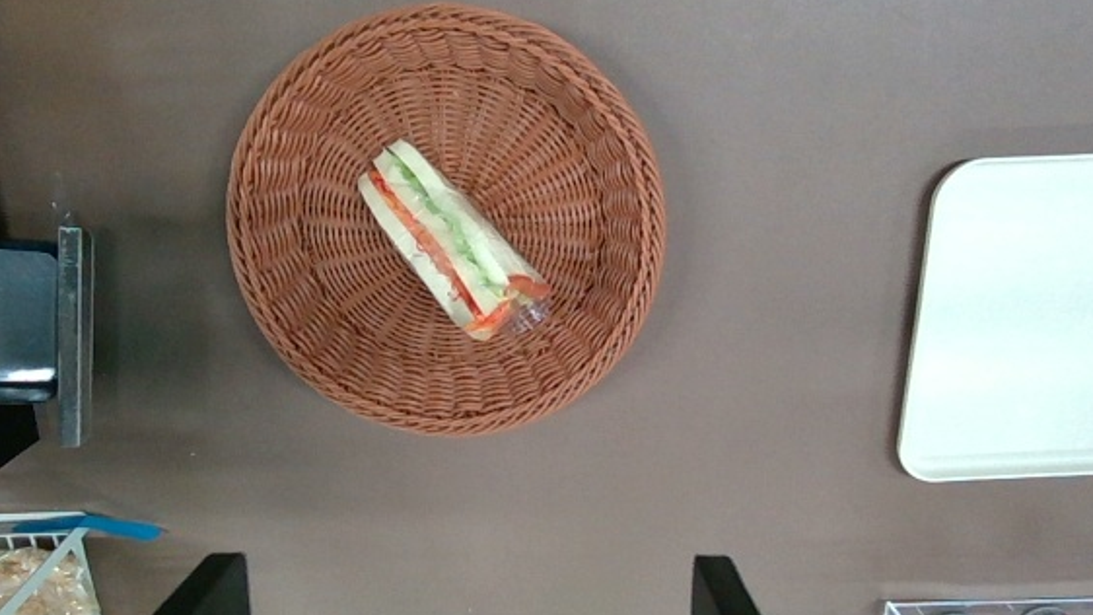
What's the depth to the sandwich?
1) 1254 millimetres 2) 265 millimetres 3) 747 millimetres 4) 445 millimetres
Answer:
4
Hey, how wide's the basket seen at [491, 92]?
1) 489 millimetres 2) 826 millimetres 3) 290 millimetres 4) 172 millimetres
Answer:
3
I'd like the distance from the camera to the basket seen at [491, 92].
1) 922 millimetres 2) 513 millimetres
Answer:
2
